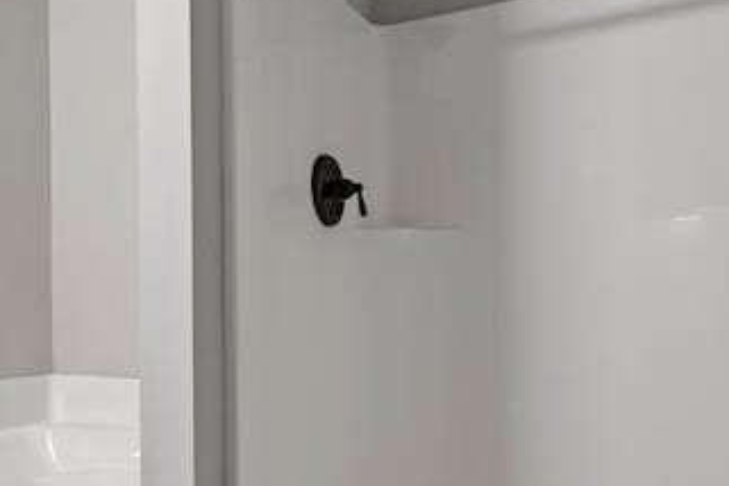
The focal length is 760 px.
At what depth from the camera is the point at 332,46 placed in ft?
5.80

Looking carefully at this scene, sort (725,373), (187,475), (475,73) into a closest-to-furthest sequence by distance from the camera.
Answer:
1. (187,475)
2. (725,373)
3. (475,73)

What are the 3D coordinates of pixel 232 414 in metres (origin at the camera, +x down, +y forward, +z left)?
(0.29, 1.23, 0.22)

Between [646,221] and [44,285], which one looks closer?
[646,221]

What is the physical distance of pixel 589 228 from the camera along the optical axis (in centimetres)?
180

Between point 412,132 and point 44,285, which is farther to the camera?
point 44,285

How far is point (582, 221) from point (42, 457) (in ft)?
6.57

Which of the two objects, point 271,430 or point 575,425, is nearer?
point 271,430

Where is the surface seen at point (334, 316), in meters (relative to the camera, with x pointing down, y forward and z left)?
(0.17, 1.70, 0.07)

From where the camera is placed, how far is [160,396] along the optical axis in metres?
1.21

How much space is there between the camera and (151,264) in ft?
4.04

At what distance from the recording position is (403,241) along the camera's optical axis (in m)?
1.90

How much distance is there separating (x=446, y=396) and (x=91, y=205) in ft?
6.04

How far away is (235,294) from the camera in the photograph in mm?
1253

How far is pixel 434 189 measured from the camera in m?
1.99

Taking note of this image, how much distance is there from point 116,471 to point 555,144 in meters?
1.74

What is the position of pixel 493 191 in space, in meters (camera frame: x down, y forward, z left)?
(-0.12, 1.91, -0.31)

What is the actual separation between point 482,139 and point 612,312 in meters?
0.52

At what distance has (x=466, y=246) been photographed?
6.27 ft

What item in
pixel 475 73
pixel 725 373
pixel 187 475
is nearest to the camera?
pixel 187 475

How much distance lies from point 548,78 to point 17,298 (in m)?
2.23

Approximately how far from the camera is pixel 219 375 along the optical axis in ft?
4.05

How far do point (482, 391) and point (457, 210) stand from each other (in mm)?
457
